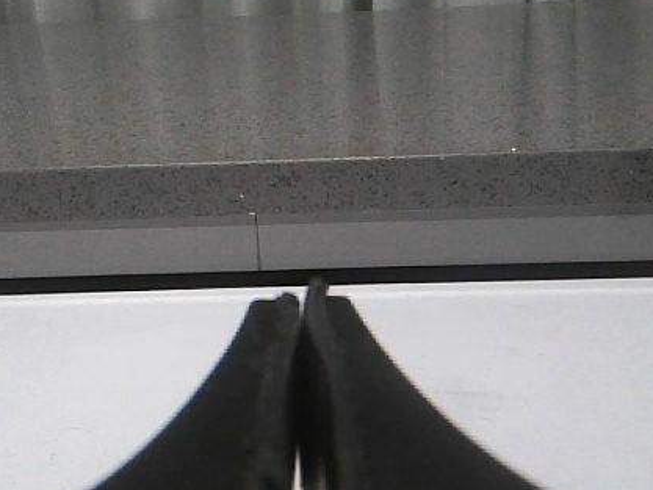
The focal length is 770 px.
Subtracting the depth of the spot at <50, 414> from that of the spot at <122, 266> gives 12.4 centimeters.
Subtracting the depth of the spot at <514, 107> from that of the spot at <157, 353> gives -11.6 centimeters.
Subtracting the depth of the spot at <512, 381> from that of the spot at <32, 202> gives 7.5 centimeters.
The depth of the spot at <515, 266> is 55.9 centimeters.
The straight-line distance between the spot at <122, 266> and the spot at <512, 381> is 28.3 centimeters.
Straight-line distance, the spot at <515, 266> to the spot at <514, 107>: 13.1 centimeters.
